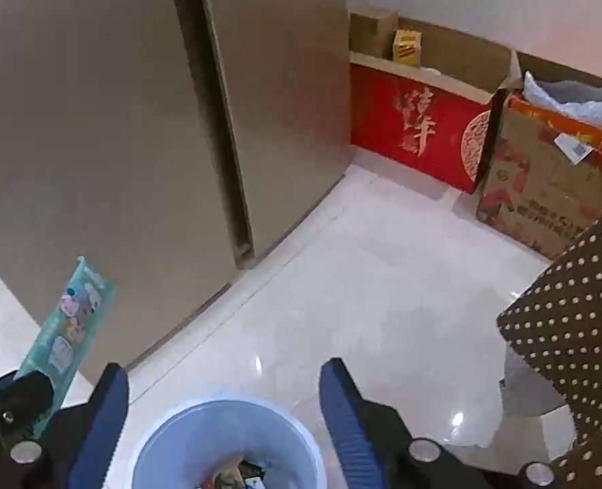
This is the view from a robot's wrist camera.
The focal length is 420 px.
the spot at [106, 334] camera depth: 0.682 m.
range the spot at [386, 174] to the spot at [94, 261]: 0.884 m.
true distance the spot at [283, 244] to the spot at [295, 355]: 0.309 m.
measured distance the spot at [106, 334] to the spot at [412, 420]: 0.592 m.
more distant of the spot at [295, 355] / the spot at [386, 174]: The spot at [386, 174].
